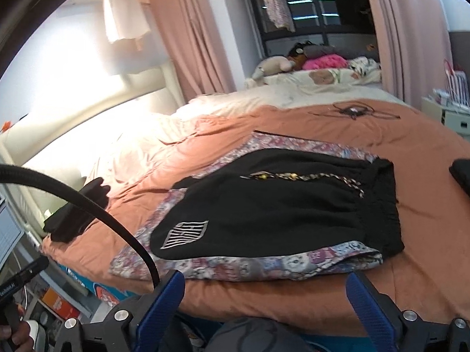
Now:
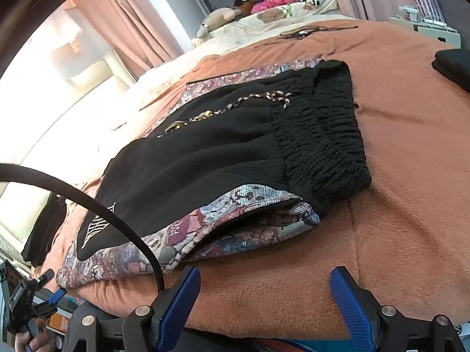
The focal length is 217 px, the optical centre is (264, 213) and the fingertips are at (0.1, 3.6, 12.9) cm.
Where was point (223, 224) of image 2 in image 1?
[348, 257]
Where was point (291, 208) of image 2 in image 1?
[375, 255]
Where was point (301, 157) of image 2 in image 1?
[374, 231]
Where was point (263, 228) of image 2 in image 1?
[361, 262]
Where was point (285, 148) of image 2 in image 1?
[364, 224]
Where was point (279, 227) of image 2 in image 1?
[367, 262]
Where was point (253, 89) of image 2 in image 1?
[331, 168]
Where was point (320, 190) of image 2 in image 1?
[385, 249]
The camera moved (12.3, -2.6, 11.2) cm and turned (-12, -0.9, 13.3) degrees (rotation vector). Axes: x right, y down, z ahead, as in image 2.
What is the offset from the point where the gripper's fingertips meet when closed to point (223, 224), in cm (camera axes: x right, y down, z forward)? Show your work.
In image 1: (348, 257)
Lens distortion: small
Corrected for the turn = (348, 257) rotated by (12, 0.9, -13.3) degrees = (354, 191)
Shift in x = 354 − 223 = 131 px
Pixels from centre = 354 − 264 = 90 px
Depth = (focal length × move right − pixels from centre × move ahead) / shift = (217 × 12.3 − 90 × 11.2) / 131 = (2669.1 − 1008) / 131 = 1661.1 / 131 = 12.7 cm
Right of the camera = (x − centre x) × depth / focal length = (223 − 264) × 12.7 / 217 = -2.4 cm
Down from the camera = (y − centre y) × depth / focal length = (224 − 213) × 12.7 / 217 = 0.6 cm
From the fingertips = (right, down, depth) − fingertips = (-2.4, 0.6, 12.7) − (0.1, 3.6, 12.9) = (-2.5, -3.0, -0.2) cm
Is that point where the fingertips would close? no
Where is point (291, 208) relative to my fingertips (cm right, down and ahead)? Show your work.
In image 1: (375, 255)
Lens distortion: too large to triangulate
Estimated depth ≈ 12.1 cm
Right of the camera = (x − centre x) × depth / focal length = (291 − 264) × 12.1 / 217 = 1.5 cm
Down from the camera = (y − centre y) × depth / focal length = (208 − 213) × 12.1 / 217 = -0.3 cm
From the fingertips = (right, down, depth) − fingertips = (1.5, -0.3, 12.1) − (0.1, 3.6, 12.9) = (1.4, -3.9, -0.8) cm
Is that point where the fingertips would close? no
